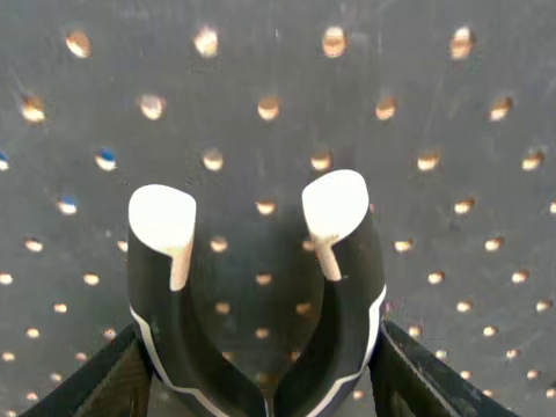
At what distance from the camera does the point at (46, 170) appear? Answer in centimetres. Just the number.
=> 9.1
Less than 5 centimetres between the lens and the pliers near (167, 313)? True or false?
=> False.
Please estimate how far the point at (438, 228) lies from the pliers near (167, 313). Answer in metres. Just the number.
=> 0.077
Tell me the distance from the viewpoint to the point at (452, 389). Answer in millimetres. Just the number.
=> 69
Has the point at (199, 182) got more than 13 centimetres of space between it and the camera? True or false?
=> False.
